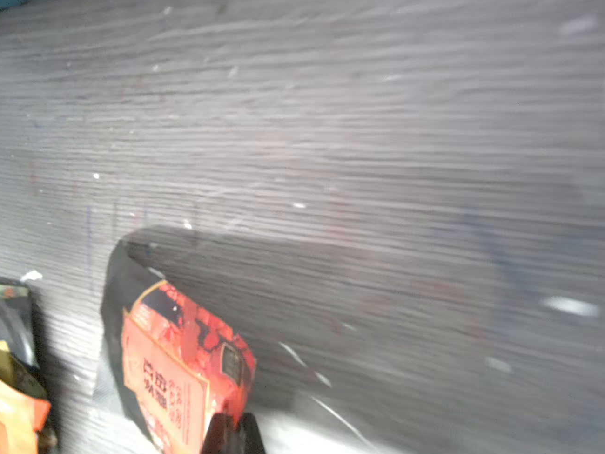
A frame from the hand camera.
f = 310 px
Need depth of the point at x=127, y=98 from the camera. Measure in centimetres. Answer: 12
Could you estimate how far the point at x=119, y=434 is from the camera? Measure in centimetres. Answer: 13
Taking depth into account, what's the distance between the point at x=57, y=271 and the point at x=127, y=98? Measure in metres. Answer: 0.08
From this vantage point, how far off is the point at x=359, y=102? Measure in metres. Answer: 0.11
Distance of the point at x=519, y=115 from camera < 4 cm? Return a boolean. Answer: False
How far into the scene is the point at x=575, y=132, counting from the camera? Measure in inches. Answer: 4
